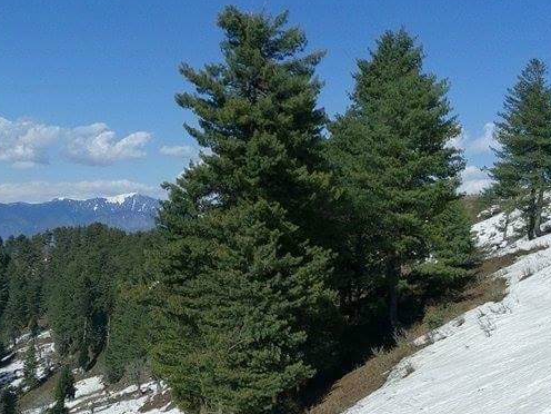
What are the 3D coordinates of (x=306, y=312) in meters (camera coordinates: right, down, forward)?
(1.05, 3.79, 21.82)

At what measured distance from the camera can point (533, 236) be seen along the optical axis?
41.0m

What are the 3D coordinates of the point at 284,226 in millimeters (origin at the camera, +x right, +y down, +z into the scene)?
(283, 712, 21634)

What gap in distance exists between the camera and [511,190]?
1582 inches

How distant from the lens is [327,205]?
23.8 m

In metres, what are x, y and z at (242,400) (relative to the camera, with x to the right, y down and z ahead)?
(-1.13, 6.46, 20.00)

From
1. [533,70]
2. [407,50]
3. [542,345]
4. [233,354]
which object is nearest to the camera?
[542,345]

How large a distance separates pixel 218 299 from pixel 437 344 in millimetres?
7915

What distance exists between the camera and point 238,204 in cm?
2159

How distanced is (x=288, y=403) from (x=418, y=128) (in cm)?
1249

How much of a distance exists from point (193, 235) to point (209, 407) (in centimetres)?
750

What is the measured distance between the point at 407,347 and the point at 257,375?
20.0 feet

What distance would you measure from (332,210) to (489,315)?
6.82 meters

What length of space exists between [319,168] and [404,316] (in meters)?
8.57

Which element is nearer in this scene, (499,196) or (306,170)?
(306,170)

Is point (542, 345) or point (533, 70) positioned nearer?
point (542, 345)

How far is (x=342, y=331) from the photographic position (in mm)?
29087

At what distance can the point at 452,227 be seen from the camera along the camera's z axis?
91.9 feet

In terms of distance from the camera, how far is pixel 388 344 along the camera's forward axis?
85.4ft

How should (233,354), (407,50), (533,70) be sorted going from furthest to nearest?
(533,70) → (407,50) → (233,354)

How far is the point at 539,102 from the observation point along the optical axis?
3973 cm

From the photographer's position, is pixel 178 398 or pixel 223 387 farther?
pixel 178 398

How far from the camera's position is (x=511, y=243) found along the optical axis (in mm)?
41969
